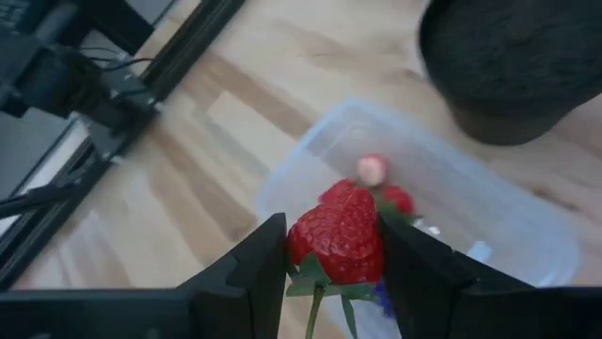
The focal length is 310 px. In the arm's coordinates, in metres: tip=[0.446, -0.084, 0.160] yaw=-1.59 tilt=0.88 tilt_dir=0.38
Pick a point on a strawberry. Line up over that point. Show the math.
Strawberry: at (336, 234)
Where the gripper would land: (331, 223)
Gap right in the picture ≈ 0.007 m
Gap up in the picture ≈ -0.008 m
Picture right, in the arm's axes = (cos(yaw), sin(yaw)) = (cos(-1.59), sin(-1.59)) = (-0.019, -1.000)
Picture up, in the arm's axes = (-sin(yaw), cos(yaw)) = (1.000, -0.019)
Move = gap right × picture right + gap up × picture up = 0.007 × (-0.019, -1.000) + (-0.008) × (1.000, -0.019) = (-0.008, -0.007) m
Target = tip + move = (0.446, -0.084) + (-0.008, -0.007) = (0.438, -0.091) m
Length of the move = √((-0.008)² + (-0.007)²) = 0.011 m
Lined up before moving (within 0.02 m)? 0.011 < 0.02, so yes
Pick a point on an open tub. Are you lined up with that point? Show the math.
Open tub: at (461, 209)
Where the gripper would land: (331, 223)
Gap right in the picture ≈ 0.053 m
Gap up in the picture ≈ 0.048 m
Picture right, in the arm's axes = (cos(yaw), sin(yaw)) = (cos(-1.59), sin(-1.59)) = (-0.019, -1.000)
Picture up, in the arm's axes = (-sin(yaw), cos(yaw)) = (1.000, -0.019)
Move = gap right × picture right + gap up × picture up = 0.053 × (-0.019, -1.000) + 0.048 × (1.000, -0.019) = (0.047, -0.054) m
Target = tip + move = (0.446, -0.084) + (0.047, -0.054) = (0.493, -0.138) m
Length of the move = √(0.047² + (-0.054)²) = 0.072 m
Lined up (within 0.02 m)? 0.072 ≥ 0.02, so no
